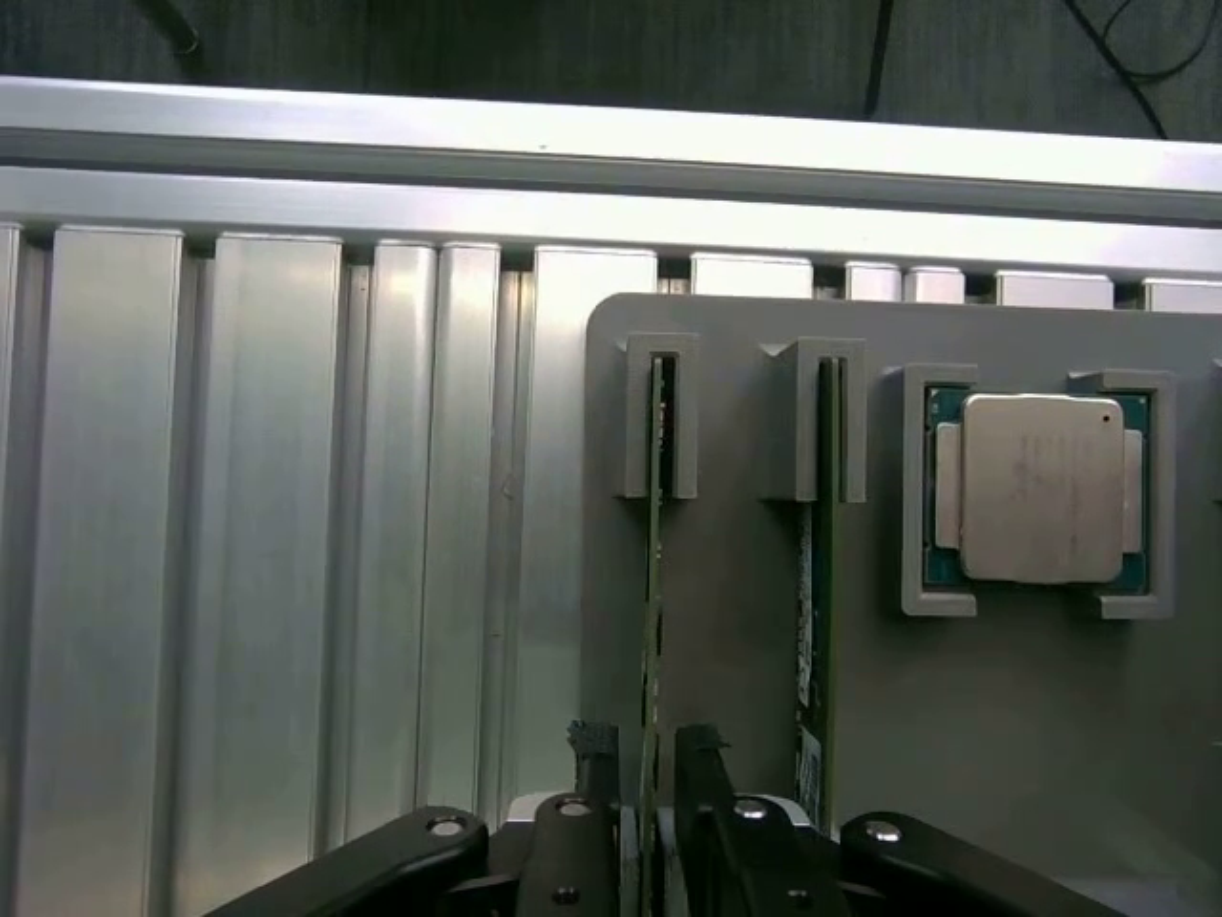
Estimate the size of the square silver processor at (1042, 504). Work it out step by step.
Actual size ≈ 4.3 cm
Endpoints: (1042, 396), (1042, 583)
Size in pixels = 583 − 396 = 187 px
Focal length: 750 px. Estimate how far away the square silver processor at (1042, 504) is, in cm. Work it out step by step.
Distance from the camera = focal length × actual size / size in pixels = 750 × 4.3 / 187 = 17.2 cm
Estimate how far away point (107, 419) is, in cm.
18.3
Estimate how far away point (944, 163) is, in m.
0.195
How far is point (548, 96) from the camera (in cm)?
104.0
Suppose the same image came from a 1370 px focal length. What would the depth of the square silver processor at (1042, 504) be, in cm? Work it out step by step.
Distance from the camera = focal length × actual size / size in pixels = 1370 × 4.3 / 187 = 31.5 cm
